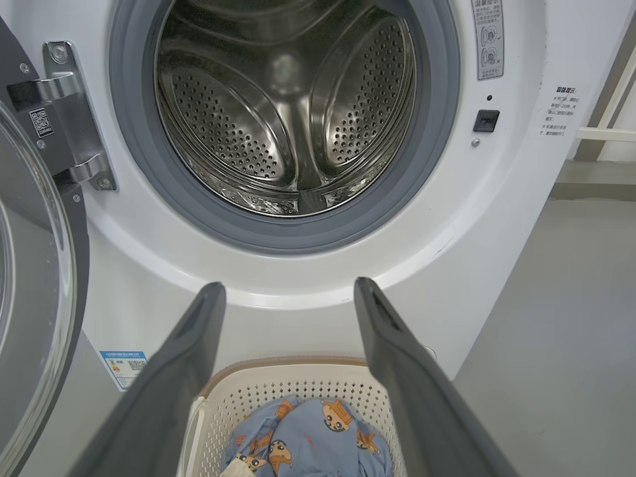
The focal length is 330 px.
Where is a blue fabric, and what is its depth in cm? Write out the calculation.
Pixel: (297, 439)
Endpoints: (231, 436), (379, 436)
Apparent span = 379 − 231 = 148 px
Real span ≈ 20.8 cm
Distance from the camera = focal length × real span ÷ apparent span = 330 × 20.8 ÷ 148 = 46.4 cm
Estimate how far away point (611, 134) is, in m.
1.266
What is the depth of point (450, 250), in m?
0.390
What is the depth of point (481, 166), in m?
0.349
